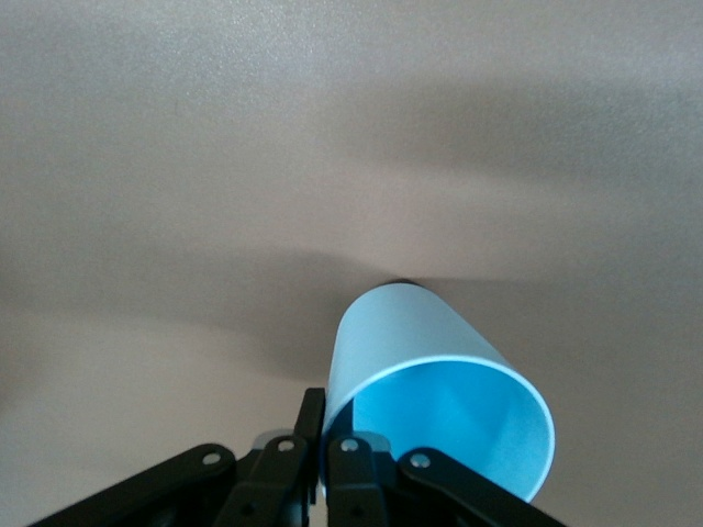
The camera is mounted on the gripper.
**Question:** For this photo, is the spot at pixel (279,235) or the spot at pixel (378,89) closer to the camera?
**Answer:** the spot at pixel (378,89)

**Question:** dist the spot at pixel (415,132) to the spot at pixel (578,315)? A rough figure will do.
**Answer:** approximately 11 centimeters

**Question:** Which is farther from the spot the photo was taken from, the spot at pixel (486,129) or the spot at pixel (578,315)?
**Answer:** the spot at pixel (578,315)

**Question:** Depth estimate for the spot at pixel (415,132), please. A rough figure will do.
**Answer:** approximately 17 centimeters

**Question:** Say the depth of the spot at pixel (670,54). A rough figure will do.
**Answer:** approximately 15 centimeters

**Question:** From the viewpoint of this shot, is the spot at pixel (409,222) under 39 centimeters away? Yes or no?
**Answer:** yes

**Question:** Give an estimate of the distance between the spot at pixel (670,54) and the spot at pixel (409,222). A rough figure will do.
**Answer:** approximately 11 centimeters

**Question:** how far is it the spot at pixel (279,235) to the spot at pixel (378,89)
A rough figure will do.
**Answer:** approximately 8 centimeters

